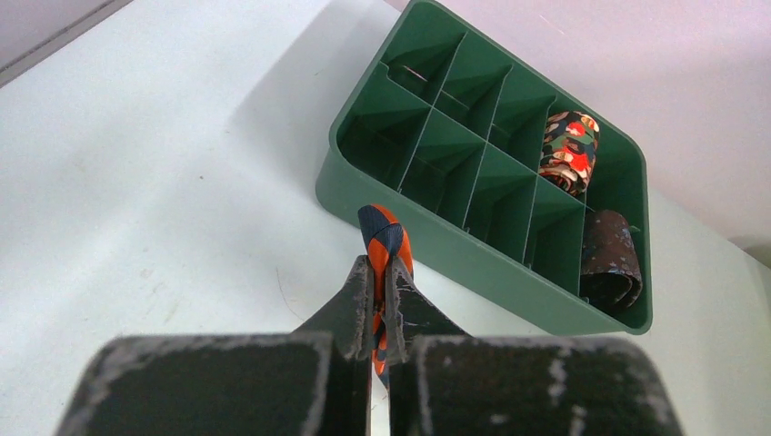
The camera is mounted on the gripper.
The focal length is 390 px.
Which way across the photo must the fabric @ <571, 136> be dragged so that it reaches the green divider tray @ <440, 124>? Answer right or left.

left

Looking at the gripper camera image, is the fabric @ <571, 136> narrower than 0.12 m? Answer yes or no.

Yes.

